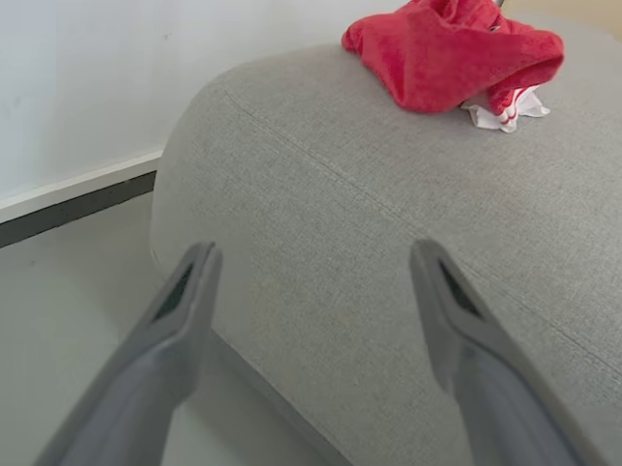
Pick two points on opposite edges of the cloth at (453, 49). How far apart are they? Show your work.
Real size: about 12.4 cm
Edge pixels: (397, 103), (497, 8)
Apparent size = sqrt((497 - 397)^2 + (103 - 8)^2) = 138 px
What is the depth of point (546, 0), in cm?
114.7
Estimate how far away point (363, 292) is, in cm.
35.0
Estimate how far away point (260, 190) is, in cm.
38.7
